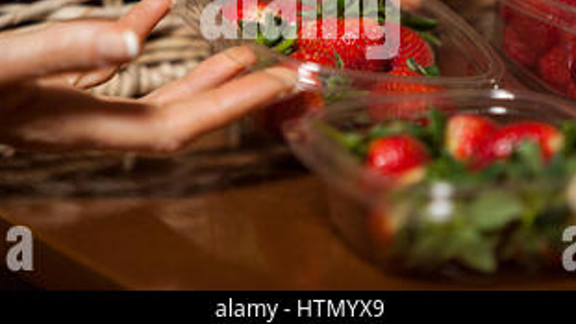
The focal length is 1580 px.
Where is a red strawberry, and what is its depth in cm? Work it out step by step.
Pixel: (343, 41)
Edges: (299, 34), (388, 62)
Span in the image = sqrt((388 - 299)^2 + (62 - 34)^2) = 93 px
True span: about 4.6 cm
Depth = focal length * true span / span in the image = 1580 * 4.6 / 93 = 78.2 cm
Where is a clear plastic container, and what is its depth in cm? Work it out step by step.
Pixel: (345, 82)
Edges: (212, 49), (500, 63)
Span in the image = sqrt((500 - 212)^2 + (63 - 49)^2) = 288 px
True span: about 14.7 cm
Depth = focal length * true span / span in the image = 1580 * 14.7 / 288 = 80.6 cm
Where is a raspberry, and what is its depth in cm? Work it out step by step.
Pixel: (526, 37)
Edges: (504, 30), (550, 47)
Span in the image = sqrt((550 - 504)^2 + (47 - 30)^2) = 49 px
True span: about 2.6 cm
Depth = focal length * true span / span in the image = 1580 * 2.6 / 49 = 83.8 cm
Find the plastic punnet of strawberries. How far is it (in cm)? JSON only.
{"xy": [467, 189], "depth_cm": 64.6}
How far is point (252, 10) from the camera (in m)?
0.811
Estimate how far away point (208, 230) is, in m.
0.727
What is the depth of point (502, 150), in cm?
68.2
